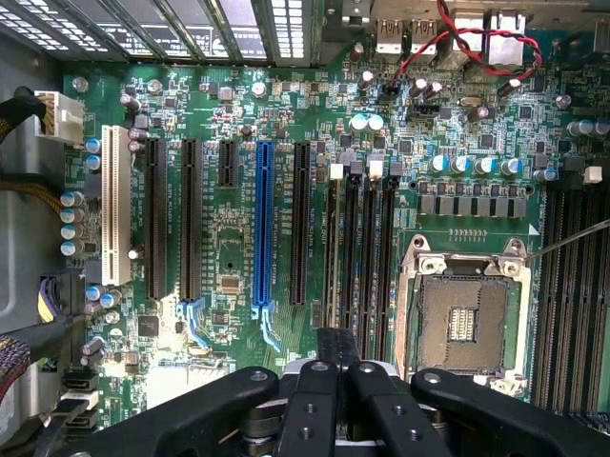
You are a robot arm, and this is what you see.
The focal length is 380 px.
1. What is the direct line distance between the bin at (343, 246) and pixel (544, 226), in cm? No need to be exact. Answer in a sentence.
No bin in view, so I can't say.
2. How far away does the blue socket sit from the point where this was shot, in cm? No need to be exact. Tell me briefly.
About 21 cm.
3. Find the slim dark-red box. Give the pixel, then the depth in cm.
I can't find the slim dark-red box in this picture.
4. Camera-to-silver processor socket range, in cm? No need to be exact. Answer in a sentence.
Its depth is about 21 cm.
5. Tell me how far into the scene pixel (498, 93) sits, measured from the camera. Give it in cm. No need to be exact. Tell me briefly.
20 cm or so.
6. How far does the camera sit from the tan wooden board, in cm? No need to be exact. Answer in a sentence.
I can't spot any tan wooden board.
